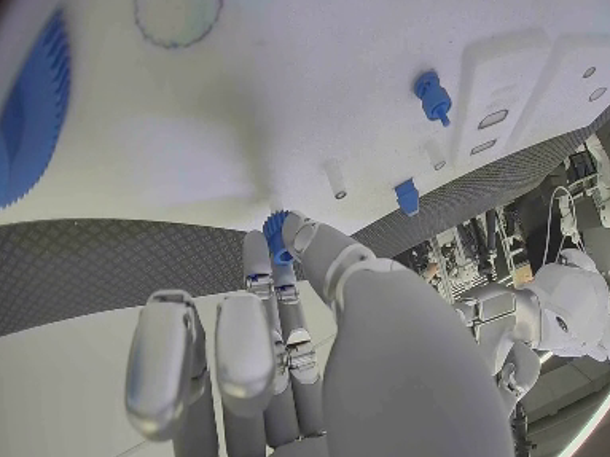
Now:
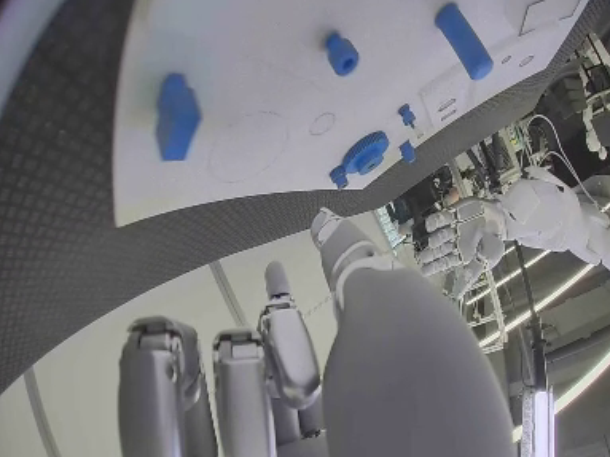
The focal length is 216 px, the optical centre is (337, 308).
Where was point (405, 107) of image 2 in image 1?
[433, 74]
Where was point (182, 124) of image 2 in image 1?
moved
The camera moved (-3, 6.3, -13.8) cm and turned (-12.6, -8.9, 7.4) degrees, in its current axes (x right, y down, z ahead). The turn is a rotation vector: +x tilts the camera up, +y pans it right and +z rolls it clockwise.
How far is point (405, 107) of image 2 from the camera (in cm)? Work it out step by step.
Same point in image 1: (433, 74)
Lens distortion: too large to triangulate
Depth by eye ≈ 18.0 cm
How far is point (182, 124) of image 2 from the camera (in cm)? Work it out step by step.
Same point in image 1: it moved, so can't triangulate
Depth by eye ≈ 5.8 cm
